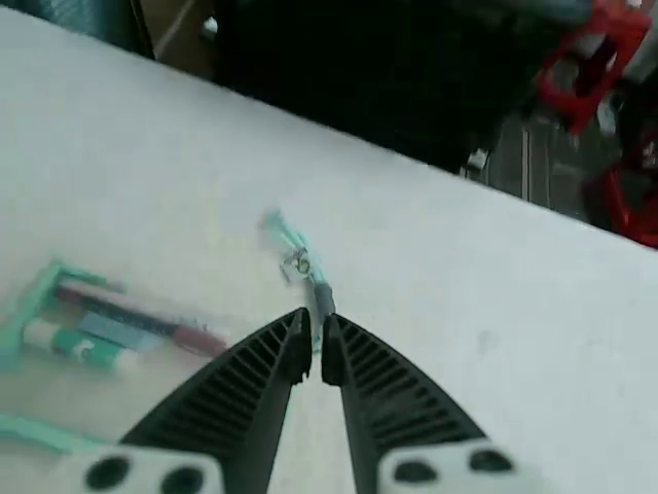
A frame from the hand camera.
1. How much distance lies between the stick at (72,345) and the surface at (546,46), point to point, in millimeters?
approximately 563 mm
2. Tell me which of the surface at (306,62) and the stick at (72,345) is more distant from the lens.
the surface at (306,62)
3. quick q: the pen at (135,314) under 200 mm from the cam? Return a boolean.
false
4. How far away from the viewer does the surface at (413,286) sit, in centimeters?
approximately 45.7 cm
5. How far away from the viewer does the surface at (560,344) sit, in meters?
approximately 0.459 m
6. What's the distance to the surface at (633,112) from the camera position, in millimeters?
approximately 1792 mm
